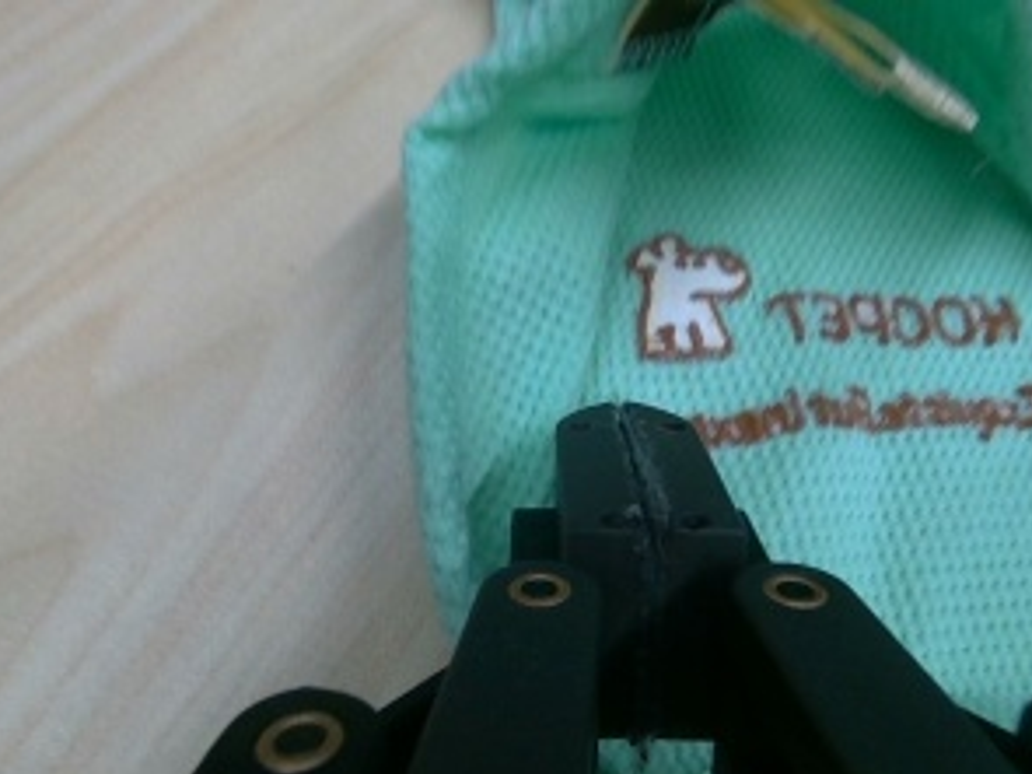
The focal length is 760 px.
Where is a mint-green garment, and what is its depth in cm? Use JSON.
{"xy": [963, 341], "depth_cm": 13.1}
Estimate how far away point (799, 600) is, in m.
0.072
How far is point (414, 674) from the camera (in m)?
0.108
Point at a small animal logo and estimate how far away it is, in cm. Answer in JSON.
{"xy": [694, 278], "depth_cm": 11.4}
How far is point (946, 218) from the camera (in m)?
0.129
